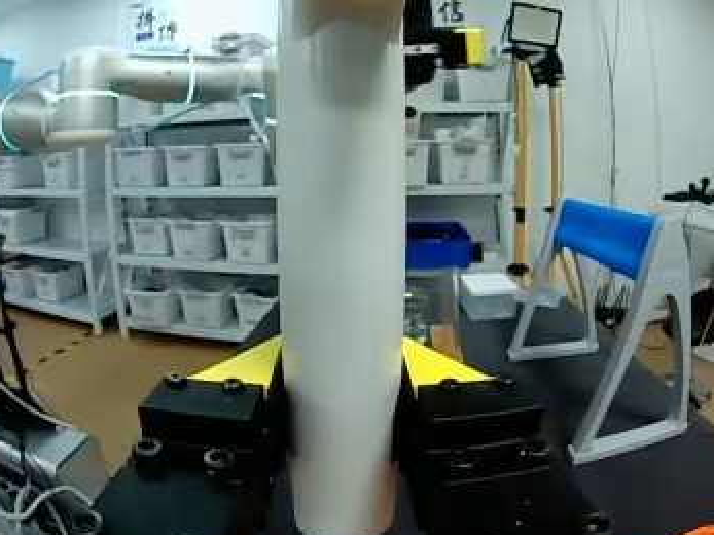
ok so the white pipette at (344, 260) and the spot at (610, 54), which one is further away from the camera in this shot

the spot at (610, 54)

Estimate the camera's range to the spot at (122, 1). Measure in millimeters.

2508 mm

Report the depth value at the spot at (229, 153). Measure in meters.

2.188 m

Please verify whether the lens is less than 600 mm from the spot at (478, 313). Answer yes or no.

no

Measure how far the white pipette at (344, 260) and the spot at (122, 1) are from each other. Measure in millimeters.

3592 mm

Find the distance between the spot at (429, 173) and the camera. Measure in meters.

2.200 m

